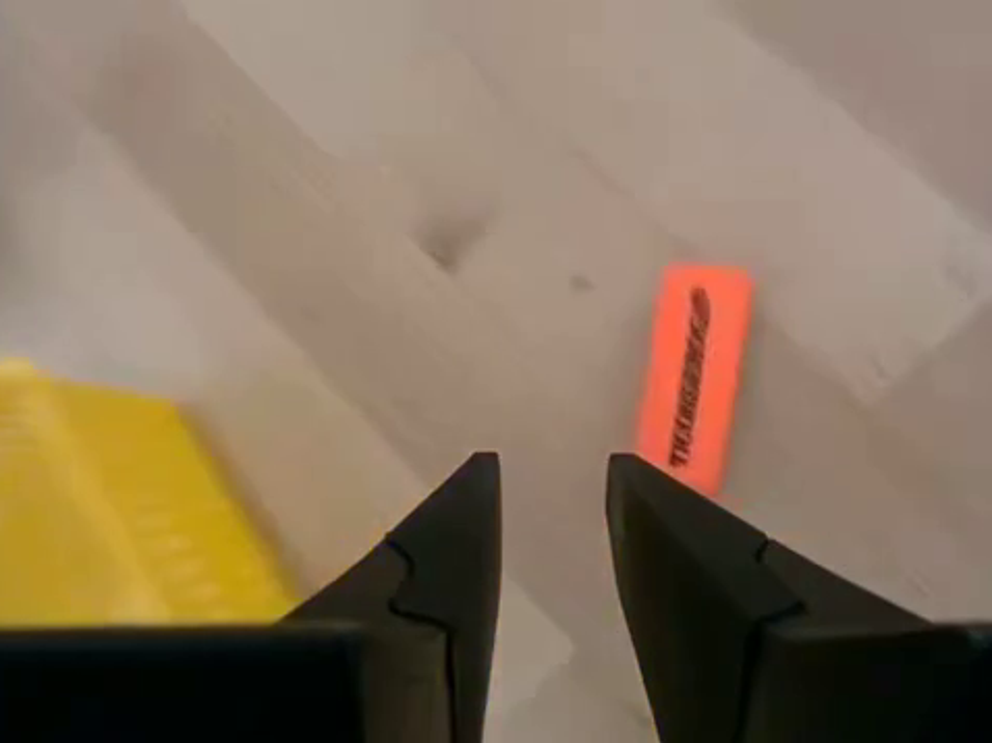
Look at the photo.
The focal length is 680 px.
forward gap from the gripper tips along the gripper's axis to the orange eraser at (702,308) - 6.0 centimetres
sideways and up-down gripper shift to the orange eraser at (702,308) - 3.7 centimetres to the right / 1.3 centimetres up
